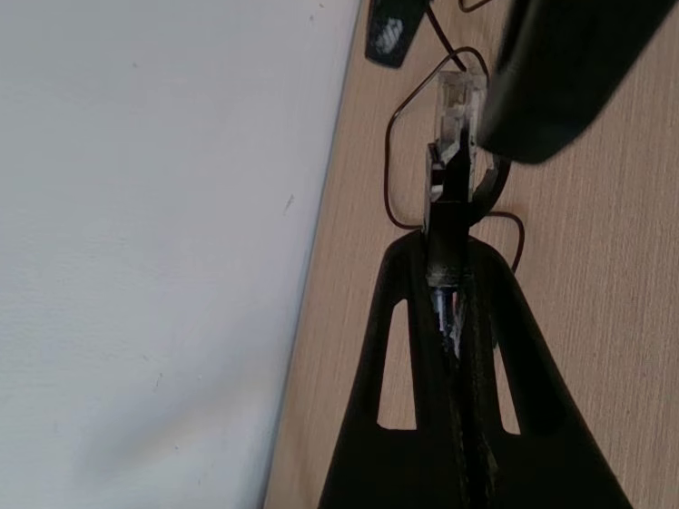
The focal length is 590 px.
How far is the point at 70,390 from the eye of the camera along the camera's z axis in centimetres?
39.5

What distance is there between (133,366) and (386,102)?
330 mm

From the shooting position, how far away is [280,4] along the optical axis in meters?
0.514

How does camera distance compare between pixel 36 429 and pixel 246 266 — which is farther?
pixel 246 266

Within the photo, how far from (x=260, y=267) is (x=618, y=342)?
0.925ft

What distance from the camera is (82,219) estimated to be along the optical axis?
1.327 ft

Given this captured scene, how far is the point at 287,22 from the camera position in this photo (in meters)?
0.519

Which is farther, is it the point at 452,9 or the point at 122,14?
the point at 452,9

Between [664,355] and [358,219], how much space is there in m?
0.294

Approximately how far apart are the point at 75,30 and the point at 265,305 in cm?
23.9

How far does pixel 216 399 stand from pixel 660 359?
0.321m

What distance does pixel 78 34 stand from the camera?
40.9 centimetres

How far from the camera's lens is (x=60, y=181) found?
15.67 inches

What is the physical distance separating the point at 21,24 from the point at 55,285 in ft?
0.542

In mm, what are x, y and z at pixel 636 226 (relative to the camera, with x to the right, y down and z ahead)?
(196, -19, 371)

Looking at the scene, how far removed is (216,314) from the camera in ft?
1.527

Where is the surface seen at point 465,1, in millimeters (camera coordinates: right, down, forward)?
(117, -235, 543)

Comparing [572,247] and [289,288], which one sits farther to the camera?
[289,288]

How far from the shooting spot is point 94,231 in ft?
1.345

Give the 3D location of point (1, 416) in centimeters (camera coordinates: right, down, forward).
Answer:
(-20.6, 9.9, 37.0)

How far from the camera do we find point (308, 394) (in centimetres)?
51.9
